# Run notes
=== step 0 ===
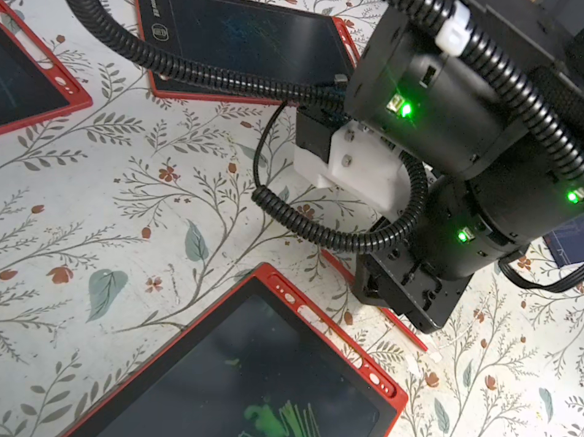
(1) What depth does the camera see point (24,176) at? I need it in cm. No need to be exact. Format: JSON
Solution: {"answer_cm": 32}
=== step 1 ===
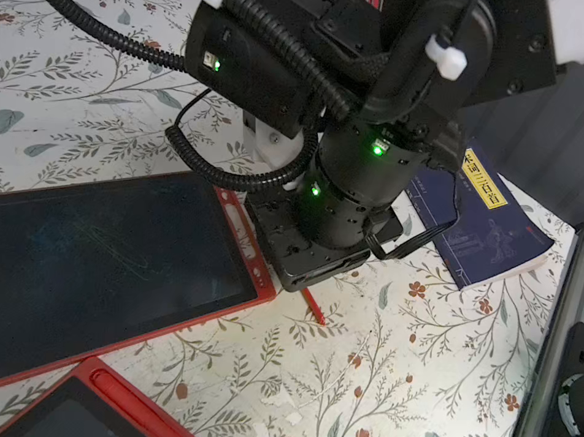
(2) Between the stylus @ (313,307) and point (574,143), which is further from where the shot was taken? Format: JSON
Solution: {"answer": "point (574,143)"}
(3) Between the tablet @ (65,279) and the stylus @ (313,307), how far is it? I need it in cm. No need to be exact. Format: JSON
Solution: {"answer_cm": 18}
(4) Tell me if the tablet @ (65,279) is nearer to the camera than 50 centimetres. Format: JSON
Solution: {"answer": true}
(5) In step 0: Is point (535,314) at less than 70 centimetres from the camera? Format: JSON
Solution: {"answer": true}
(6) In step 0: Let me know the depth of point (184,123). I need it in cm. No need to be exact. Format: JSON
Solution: {"answer_cm": 38}
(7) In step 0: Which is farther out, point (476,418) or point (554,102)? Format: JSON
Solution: {"answer": "point (476,418)"}
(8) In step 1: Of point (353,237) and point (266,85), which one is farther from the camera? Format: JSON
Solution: {"answer": "point (353,237)"}
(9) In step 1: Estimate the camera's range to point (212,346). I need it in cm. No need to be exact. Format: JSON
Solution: {"answer_cm": 33}
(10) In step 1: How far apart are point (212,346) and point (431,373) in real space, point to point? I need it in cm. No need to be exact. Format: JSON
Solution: {"answer_cm": 18}
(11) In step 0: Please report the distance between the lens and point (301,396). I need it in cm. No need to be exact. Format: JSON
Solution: {"answer_cm": 27}
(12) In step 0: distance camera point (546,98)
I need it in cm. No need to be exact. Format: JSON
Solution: {"answer_cm": 12}
